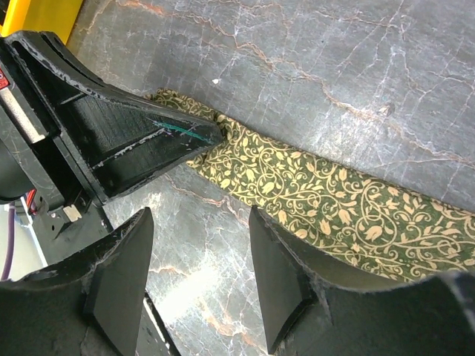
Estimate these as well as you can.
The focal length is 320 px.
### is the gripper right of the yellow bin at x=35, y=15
Yes

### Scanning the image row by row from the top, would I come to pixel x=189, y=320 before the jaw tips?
No

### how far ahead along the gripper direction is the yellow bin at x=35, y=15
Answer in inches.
8.7

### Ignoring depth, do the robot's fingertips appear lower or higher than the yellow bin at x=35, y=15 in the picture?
Lower

